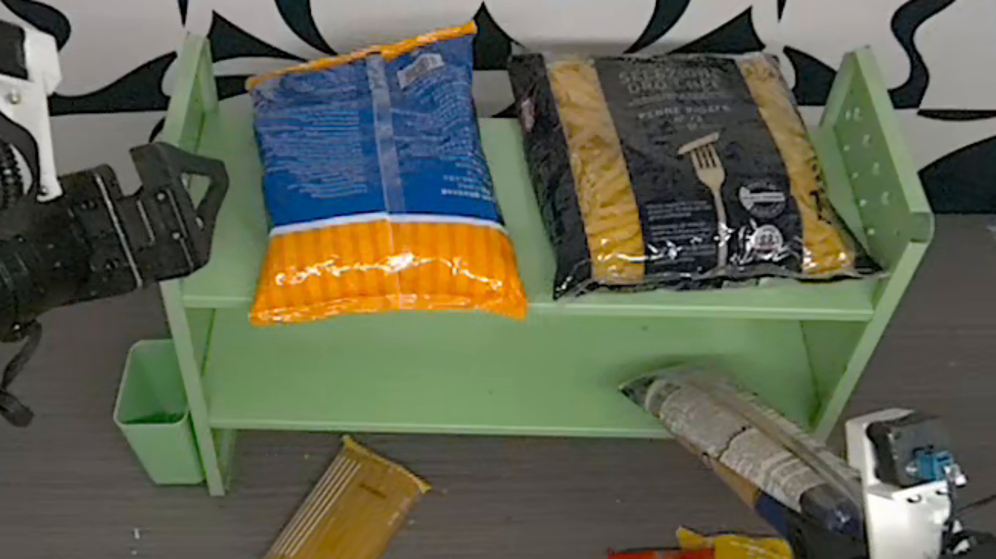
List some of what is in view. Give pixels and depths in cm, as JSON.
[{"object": "black penne pasta bag", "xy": [658, 169], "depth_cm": 80.9}, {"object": "small green bin", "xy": [163, 429], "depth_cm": 95.2}]
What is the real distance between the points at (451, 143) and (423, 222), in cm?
7.3
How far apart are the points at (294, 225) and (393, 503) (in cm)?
30.9
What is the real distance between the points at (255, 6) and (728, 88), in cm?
45.5
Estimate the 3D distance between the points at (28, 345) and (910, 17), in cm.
88.2
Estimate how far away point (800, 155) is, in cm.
82.2
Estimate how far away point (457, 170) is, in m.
0.805
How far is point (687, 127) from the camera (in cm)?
83.3
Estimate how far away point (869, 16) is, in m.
1.094
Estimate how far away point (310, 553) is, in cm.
95.2
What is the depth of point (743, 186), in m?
0.789
